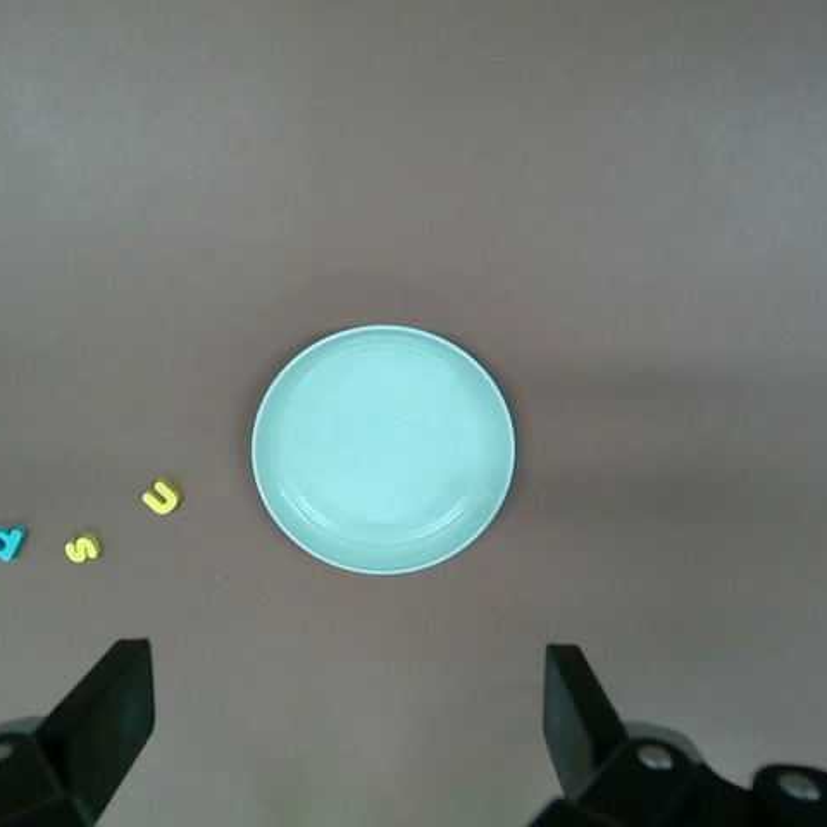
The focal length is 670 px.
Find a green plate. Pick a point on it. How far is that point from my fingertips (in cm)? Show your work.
Where the fingertips would meet: at (354, 659), depth ~ 16.4 cm
Green plate: at (381, 448), depth ~ 52.3 cm
Ahead = object depth - fingertip depth = 52.3 - 16.4 = 35.9 cm
Right of the fingertips ~ -0.3 cm
Down from the fingertips ~ -3.4 cm
Straight-line distance = sqrt(ahead**2 + right**2 + down**2) = sqrt(35.9**2 + (-0.3)**2 + (-3.4)**2) = 36.1 cm
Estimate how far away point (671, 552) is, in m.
0.551
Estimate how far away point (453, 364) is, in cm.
49.6
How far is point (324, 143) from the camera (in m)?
0.465
